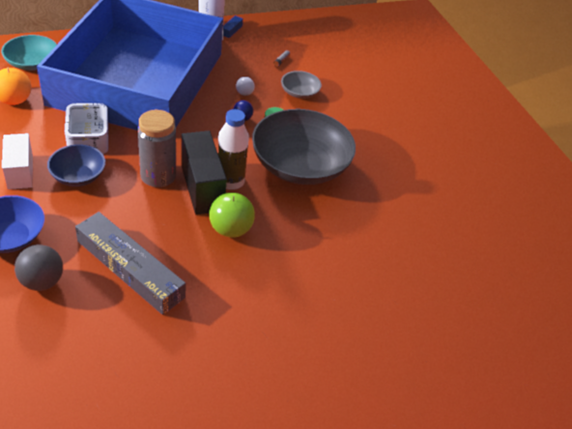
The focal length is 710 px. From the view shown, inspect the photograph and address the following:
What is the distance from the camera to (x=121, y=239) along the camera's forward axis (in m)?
1.090

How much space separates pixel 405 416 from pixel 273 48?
88.7 centimetres

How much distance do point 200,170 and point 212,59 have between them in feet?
1.283

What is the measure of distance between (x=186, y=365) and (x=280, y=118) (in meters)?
0.531

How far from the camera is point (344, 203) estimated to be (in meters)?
1.248

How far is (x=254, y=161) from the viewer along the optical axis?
1.297 metres

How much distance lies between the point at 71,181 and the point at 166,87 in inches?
13.20

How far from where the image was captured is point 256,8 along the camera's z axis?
6.384 feet

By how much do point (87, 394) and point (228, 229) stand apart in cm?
32.7

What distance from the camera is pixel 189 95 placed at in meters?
1.368

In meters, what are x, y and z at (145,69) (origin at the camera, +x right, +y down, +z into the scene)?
(-0.288, -0.298, 1.448)

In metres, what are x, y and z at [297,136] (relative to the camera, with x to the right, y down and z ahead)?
(0.021, -0.148, 1.342)

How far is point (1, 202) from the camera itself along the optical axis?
3.700ft

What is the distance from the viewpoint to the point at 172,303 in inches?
41.37

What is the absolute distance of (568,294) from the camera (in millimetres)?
1159

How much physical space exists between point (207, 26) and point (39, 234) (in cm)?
59.0

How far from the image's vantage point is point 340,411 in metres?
0.972

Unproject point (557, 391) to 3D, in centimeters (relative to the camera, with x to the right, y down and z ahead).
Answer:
(39.6, 25.9, 102.9)
